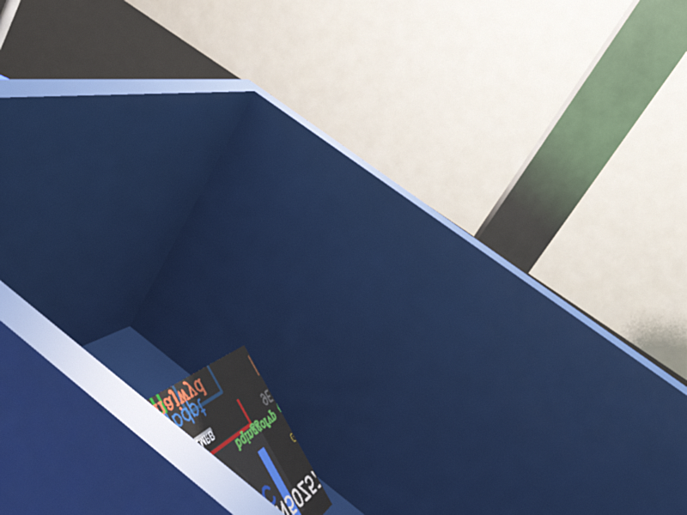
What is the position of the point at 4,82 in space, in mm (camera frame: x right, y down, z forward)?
(-124, -64, 333)

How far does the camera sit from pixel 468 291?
1.552 ft

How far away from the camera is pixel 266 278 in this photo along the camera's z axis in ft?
1.692

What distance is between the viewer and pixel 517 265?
236.6 cm

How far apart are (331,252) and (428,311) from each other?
0.062 metres

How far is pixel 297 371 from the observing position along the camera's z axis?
519 millimetres

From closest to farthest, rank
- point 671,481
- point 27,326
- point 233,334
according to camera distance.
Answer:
1. point 27,326
2. point 671,481
3. point 233,334

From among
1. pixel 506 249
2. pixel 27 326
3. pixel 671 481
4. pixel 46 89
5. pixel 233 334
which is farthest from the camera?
pixel 506 249

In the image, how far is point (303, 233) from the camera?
19.77 inches

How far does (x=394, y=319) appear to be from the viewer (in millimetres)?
491

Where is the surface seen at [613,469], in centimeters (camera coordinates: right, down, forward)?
(13.7, 10.7, 46.1)

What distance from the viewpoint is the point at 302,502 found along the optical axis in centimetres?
44.0

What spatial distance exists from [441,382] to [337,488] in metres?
0.094

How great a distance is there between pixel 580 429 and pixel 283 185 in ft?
0.664

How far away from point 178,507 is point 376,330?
29.6cm

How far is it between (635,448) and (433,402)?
10.5cm

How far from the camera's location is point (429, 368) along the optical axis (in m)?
0.489

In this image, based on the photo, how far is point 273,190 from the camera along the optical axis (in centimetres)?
50.4

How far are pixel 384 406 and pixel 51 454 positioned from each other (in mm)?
302

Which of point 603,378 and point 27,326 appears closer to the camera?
point 27,326

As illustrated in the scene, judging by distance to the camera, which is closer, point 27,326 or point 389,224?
point 27,326

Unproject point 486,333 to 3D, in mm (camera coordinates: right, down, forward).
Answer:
(74, 39, 473)
